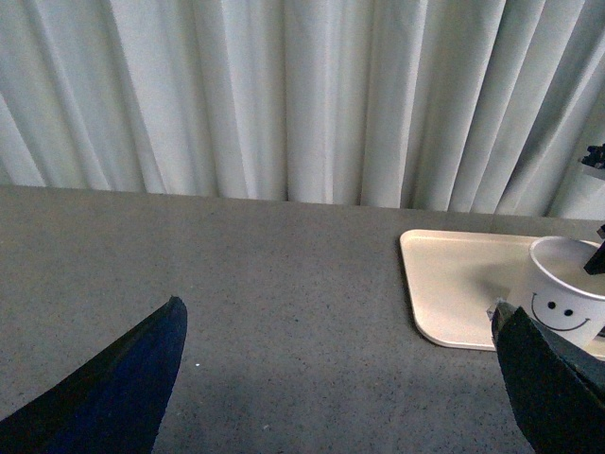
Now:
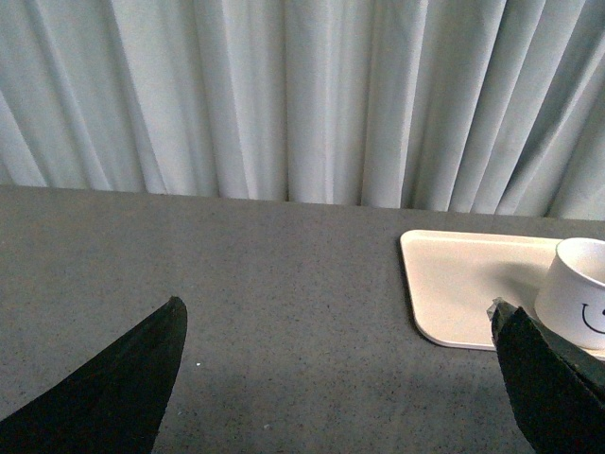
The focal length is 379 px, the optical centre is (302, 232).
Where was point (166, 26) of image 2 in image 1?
[165, 26]
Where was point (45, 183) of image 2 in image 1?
[45, 183]
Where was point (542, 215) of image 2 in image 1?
[542, 214]
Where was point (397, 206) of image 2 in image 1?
[397, 206]
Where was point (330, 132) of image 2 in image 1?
[329, 132]
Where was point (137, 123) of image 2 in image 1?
[136, 123]
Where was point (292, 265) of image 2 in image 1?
[292, 265]
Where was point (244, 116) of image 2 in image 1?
[243, 116]
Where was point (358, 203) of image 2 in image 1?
[358, 203]
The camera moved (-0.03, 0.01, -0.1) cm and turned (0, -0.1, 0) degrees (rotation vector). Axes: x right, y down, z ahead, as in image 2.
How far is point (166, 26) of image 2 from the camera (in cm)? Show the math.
Match in image 1: (165, 26)
Lens distortion: small
Without the rotation = (165, 26) rotated by (0, 0.1, 0) degrees = (166, 26)
Shift in x = 166 - 166 = 0 px, too small to triangulate
Depth ≈ 55.8 cm
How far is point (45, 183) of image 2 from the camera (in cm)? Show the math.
Match in image 1: (45, 183)
Lens distortion: small
Without the rotation = (45, 183) rotated by (0, 0.1, 0) degrees = (46, 183)
Shift in x = 46 - 45 = 1 px, too small to triangulate
Depth ≈ 74.3 cm
